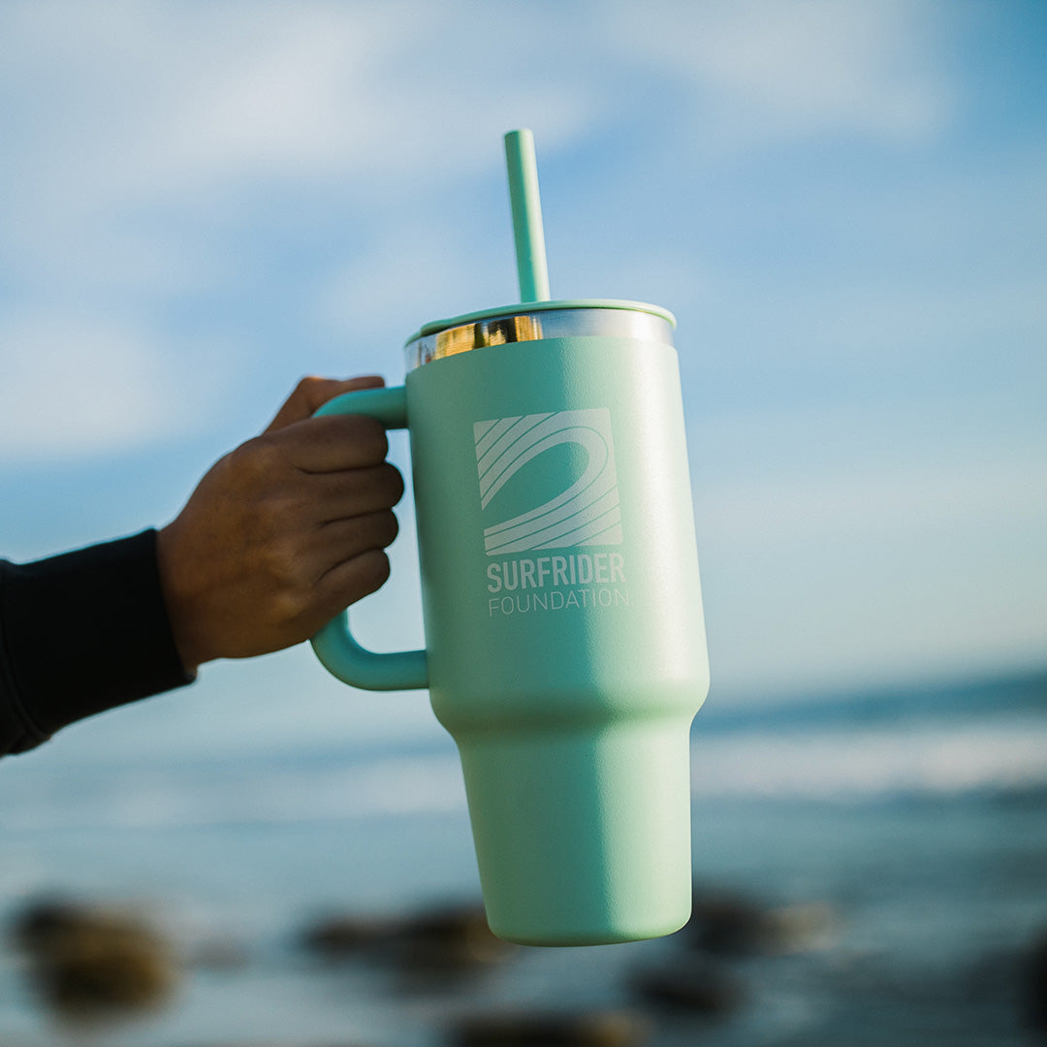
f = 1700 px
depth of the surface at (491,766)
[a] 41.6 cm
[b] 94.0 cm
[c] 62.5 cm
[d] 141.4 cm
c
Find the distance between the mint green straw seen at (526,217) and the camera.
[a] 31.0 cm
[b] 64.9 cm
b
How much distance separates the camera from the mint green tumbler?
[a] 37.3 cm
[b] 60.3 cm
b
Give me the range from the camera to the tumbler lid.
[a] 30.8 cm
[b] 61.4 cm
b
